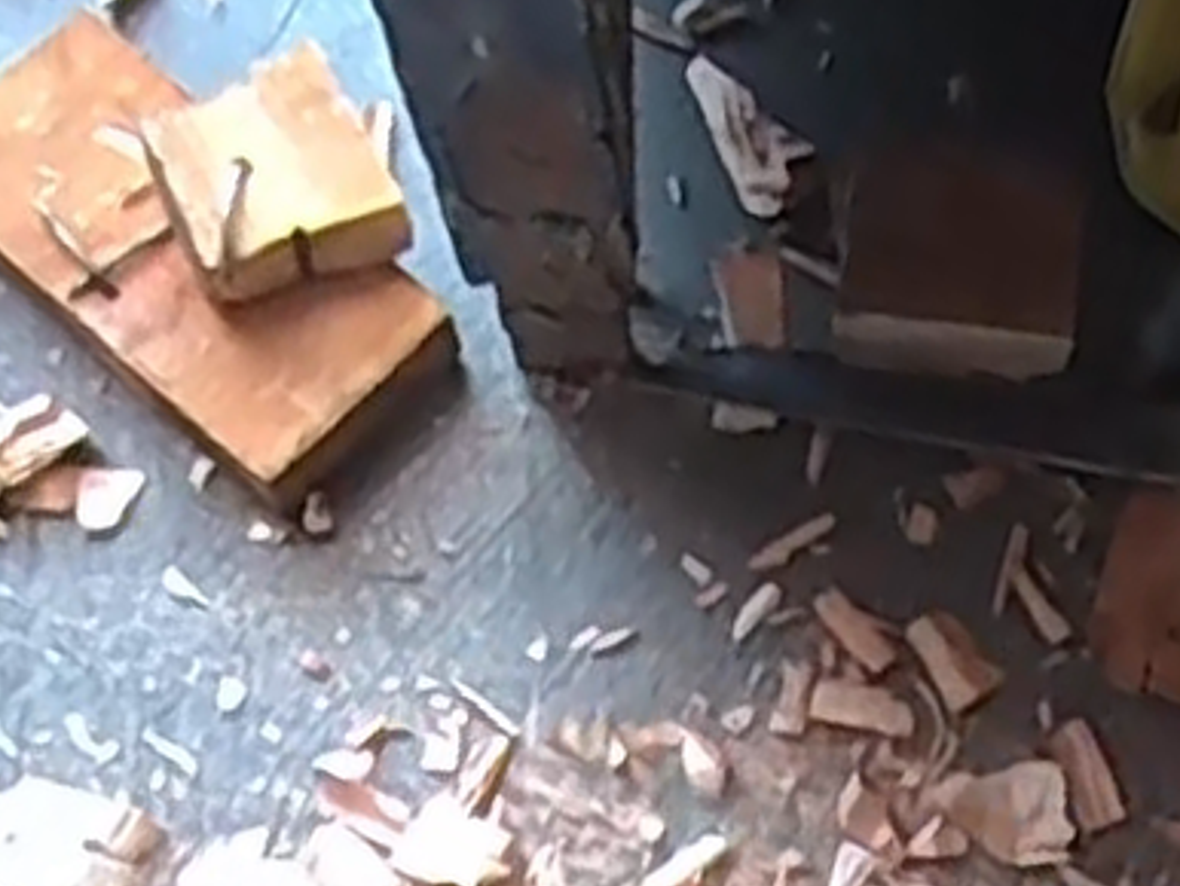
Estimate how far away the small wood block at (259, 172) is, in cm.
60.7
